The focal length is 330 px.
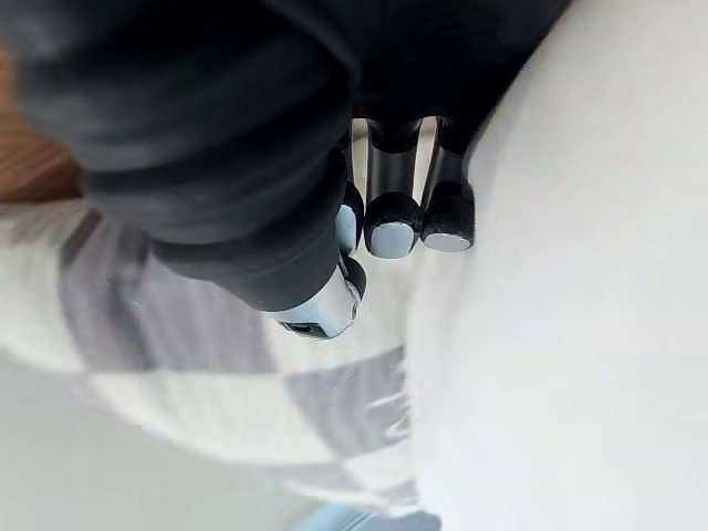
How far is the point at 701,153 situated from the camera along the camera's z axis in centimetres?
4.7

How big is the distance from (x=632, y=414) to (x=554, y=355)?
2.4 cm

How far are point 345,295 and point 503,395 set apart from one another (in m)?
0.071

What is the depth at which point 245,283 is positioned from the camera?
0.069 m

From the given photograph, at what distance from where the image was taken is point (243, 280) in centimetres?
6.8

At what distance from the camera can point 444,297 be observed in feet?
0.450

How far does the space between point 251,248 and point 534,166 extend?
0.234 feet

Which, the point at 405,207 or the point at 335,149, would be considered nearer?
the point at 335,149

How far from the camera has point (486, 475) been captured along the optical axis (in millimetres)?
130

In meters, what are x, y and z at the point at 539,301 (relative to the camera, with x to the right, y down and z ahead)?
(0.052, 0.006, 0.089)

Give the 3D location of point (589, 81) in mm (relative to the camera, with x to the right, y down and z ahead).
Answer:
(51, -41, 69)

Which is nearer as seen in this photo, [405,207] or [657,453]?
[657,453]

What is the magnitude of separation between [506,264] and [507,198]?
1.9 cm

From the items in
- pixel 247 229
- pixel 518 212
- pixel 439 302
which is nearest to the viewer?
pixel 247 229

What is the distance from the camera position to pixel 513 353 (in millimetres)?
111

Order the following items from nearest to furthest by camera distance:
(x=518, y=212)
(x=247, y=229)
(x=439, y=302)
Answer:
(x=247, y=229), (x=518, y=212), (x=439, y=302)

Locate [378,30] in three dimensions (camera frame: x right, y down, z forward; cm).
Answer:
(0.6, -4.6, 6.2)

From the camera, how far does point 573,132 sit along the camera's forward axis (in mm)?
73

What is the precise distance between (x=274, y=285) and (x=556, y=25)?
8.1 centimetres

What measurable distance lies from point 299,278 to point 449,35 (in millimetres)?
58

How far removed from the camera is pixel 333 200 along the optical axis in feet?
0.217

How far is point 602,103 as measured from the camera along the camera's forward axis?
2.66 inches
